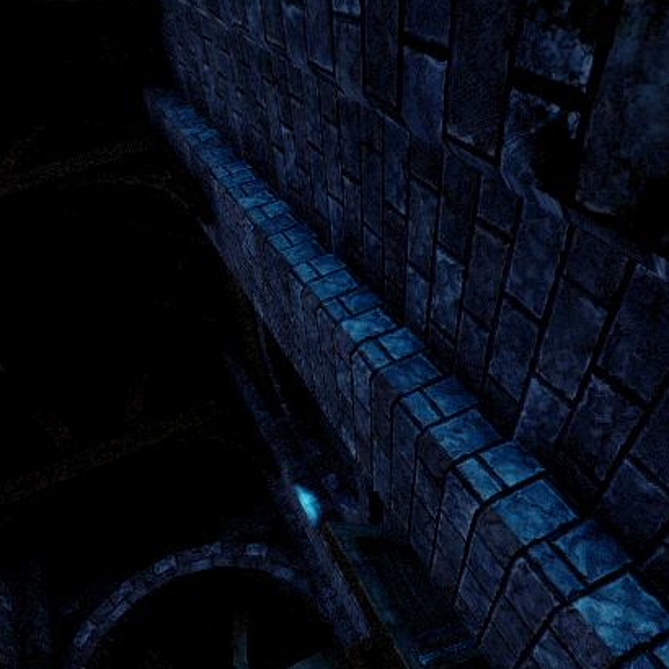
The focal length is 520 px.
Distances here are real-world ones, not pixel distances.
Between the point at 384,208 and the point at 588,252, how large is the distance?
1.04m

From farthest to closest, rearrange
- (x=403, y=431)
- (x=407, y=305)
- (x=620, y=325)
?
1. (x=407, y=305)
2. (x=403, y=431)
3. (x=620, y=325)

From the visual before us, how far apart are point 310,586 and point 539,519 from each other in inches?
296

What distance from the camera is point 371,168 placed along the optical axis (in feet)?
7.55

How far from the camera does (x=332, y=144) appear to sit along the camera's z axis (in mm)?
2563

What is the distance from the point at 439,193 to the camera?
1.92 m

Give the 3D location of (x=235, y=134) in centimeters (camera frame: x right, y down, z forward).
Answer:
(-75, -147, 400)

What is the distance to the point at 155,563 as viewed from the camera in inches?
342

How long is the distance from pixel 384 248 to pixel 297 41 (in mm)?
917

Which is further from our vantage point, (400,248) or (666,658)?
(400,248)

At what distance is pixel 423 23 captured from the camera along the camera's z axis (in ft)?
4.06

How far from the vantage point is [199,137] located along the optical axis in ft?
14.6

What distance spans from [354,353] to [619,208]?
1.58 meters

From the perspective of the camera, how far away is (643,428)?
1.45 meters

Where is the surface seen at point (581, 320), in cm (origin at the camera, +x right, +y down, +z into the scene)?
(67, -3, 152)

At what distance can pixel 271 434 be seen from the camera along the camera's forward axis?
22.5 ft

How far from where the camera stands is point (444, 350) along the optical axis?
7.44 ft

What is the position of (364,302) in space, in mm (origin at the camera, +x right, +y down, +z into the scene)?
(139, -147, 2676)

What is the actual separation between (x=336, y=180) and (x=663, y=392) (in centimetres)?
176

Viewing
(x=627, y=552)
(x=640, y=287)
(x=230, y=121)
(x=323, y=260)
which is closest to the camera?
(x=640, y=287)

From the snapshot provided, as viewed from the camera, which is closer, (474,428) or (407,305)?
(474,428)

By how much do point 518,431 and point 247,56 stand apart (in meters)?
2.60

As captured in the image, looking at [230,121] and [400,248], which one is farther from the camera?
[230,121]
